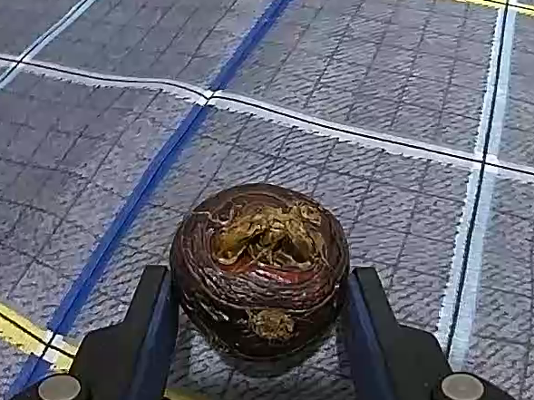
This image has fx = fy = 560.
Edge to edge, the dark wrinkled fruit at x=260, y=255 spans four centimetres.
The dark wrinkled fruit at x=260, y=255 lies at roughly eleven centimetres from the camera.
